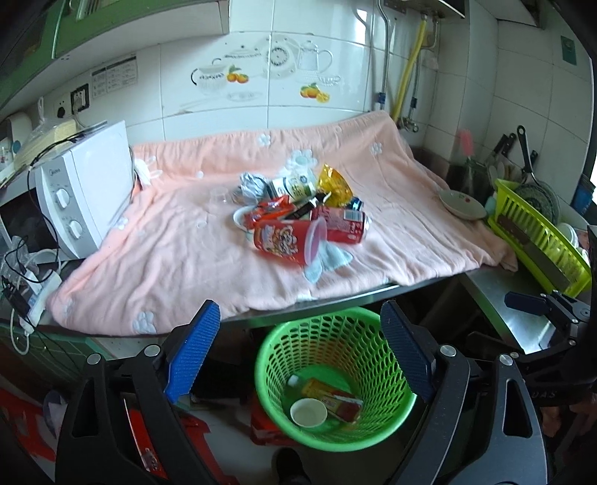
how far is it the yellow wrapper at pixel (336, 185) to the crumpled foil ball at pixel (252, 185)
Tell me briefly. Roughly 18.9 cm in a straight line.
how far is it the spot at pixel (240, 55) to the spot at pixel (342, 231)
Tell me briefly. Roughly 57.1 cm in a straight line.
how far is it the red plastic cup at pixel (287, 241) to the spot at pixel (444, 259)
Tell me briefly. Roughly 33.8 cm in a straight line.
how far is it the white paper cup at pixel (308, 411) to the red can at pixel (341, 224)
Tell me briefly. Roughly 39.4 cm in a straight line.
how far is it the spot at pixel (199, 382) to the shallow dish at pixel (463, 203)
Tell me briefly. Roughly 121.9 cm in a straight line.
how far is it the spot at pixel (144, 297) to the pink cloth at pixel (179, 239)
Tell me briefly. Roughly 16.2 cm in a straight line.
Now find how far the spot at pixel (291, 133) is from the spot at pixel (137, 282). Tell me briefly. Roughly 58.7 cm.
